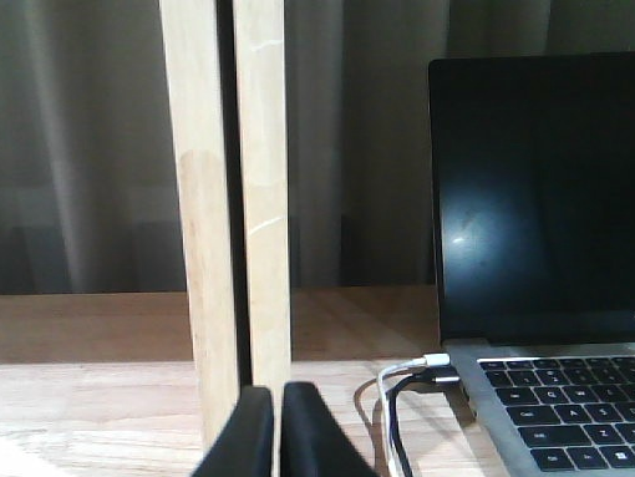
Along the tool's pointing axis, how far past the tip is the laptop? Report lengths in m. 0.365 m
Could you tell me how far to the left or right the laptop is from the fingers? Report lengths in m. 0.221 m right
